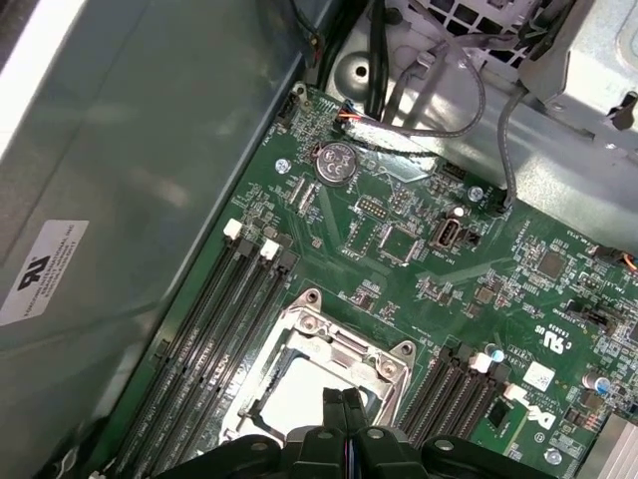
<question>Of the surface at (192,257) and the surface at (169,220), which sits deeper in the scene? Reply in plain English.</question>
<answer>The surface at (192,257), it's more distant.</answer>
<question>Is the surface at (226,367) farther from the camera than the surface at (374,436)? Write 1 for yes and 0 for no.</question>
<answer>1</answer>
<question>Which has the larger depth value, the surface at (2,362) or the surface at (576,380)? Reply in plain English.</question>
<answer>The more distant is the surface at (576,380).</answer>
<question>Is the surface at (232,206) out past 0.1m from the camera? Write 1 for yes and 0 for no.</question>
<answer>1</answer>
